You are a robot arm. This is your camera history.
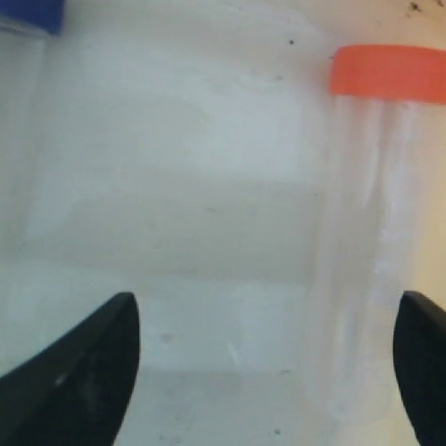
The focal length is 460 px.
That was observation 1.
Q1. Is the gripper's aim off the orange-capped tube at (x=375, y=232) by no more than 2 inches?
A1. yep

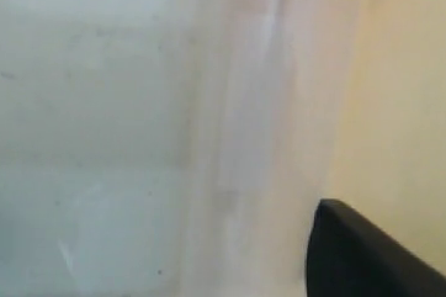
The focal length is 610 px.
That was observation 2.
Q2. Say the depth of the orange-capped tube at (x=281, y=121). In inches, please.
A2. 5.3

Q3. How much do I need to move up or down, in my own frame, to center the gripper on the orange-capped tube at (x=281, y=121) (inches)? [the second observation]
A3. up 0.7

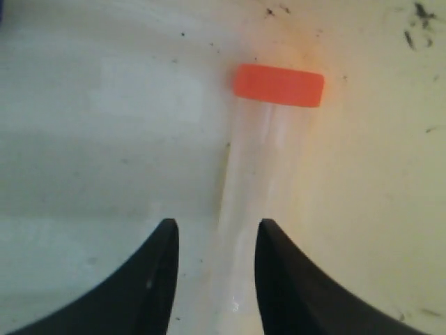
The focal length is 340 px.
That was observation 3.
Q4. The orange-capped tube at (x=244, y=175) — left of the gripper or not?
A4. nope

